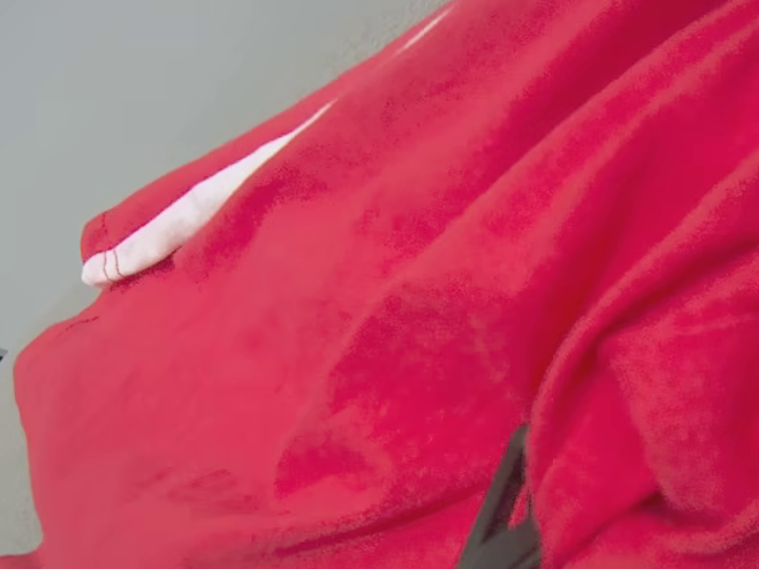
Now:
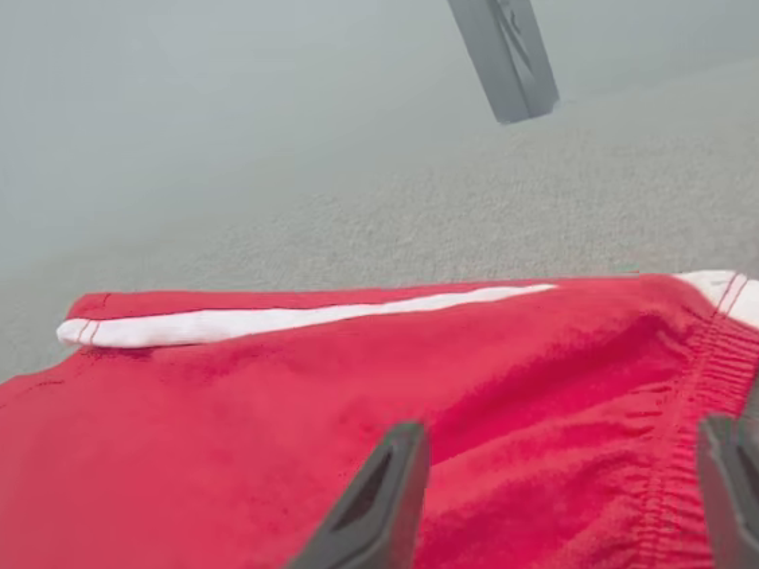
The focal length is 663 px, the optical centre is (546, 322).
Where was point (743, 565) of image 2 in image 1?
on the gripper
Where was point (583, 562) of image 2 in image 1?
moved
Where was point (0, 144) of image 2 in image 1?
[39, 169]
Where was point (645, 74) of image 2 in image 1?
out of view
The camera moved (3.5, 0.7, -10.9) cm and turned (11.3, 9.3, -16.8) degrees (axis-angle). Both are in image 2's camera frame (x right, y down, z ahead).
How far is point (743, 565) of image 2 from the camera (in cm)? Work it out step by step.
Match in image 1: it moves with the camera, so can't triangulate
Estimated depth ≈ 8.1 cm
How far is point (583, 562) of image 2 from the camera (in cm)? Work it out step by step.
Match in image 1: it moved, so can't triangulate
Estimated depth ≈ 14.4 cm
